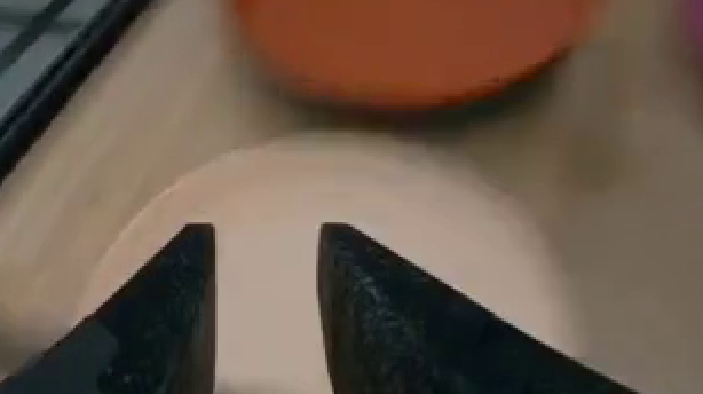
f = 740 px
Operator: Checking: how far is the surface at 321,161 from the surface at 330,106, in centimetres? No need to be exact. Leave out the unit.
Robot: 8
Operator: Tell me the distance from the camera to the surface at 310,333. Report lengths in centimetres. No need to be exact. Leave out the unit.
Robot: 34
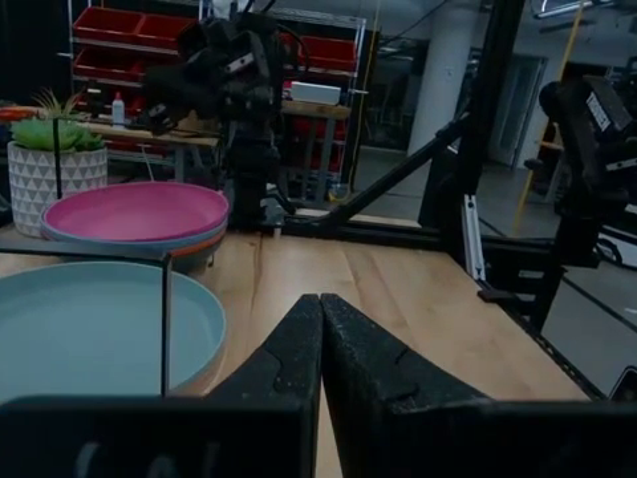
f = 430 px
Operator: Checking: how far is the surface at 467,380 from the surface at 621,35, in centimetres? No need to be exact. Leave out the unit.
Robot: 539
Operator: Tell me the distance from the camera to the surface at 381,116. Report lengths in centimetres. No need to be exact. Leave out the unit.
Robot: 481
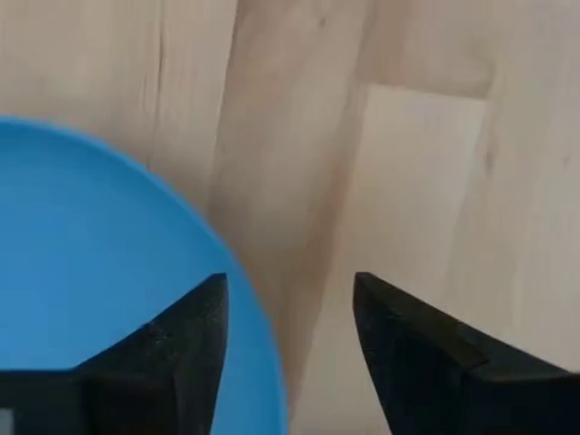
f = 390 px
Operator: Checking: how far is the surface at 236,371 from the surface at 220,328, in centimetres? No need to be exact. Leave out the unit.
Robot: 5
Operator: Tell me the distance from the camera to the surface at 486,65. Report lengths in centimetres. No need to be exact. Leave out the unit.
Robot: 13
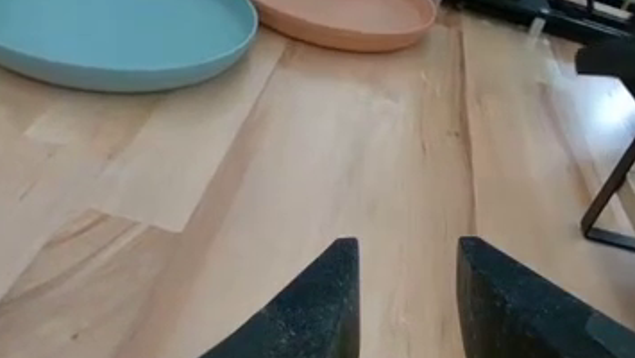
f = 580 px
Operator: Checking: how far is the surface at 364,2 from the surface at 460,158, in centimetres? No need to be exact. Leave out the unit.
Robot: 22
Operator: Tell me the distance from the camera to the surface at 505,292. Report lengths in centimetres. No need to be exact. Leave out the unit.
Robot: 8
